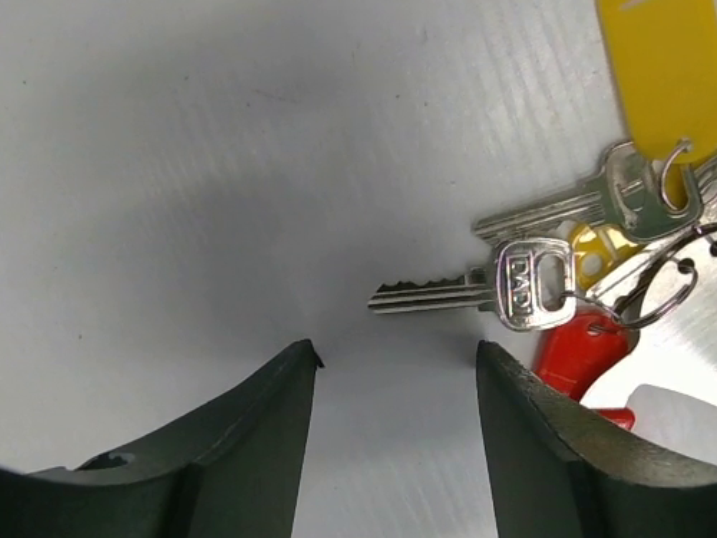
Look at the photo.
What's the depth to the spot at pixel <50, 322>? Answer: about 15.2 cm
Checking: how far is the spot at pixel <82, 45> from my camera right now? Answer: about 13.1 cm
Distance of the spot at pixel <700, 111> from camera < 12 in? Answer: yep
